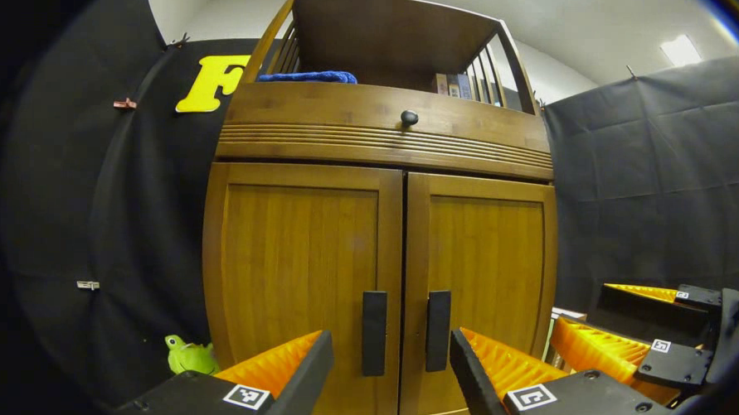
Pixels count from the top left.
which is deeper the spot at pixel (162, 243) or the spot at pixel (271, 96)
Answer in a sentence.
When the spot at pixel (162, 243) and the spot at pixel (271, 96) are compared by camera distance, the farther is the spot at pixel (162, 243).

Find the depth of the spot at pixel (463, 210). Answer in a sentence.
The range from the camera to the spot at pixel (463, 210) is 14.8 inches.

In this photo, does the spot at pixel (381, 293) lie less than 24 inches from the point the shot was taken from?
yes

Do you think the spot at pixel (309, 51) or the spot at pixel (589, 73) is closer to the camera? Answer in a sentence.
Between the spot at pixel (309, 51) and the spot at pixel (589, 73), the one more in the foreground is the spot at pixel (309, 51).

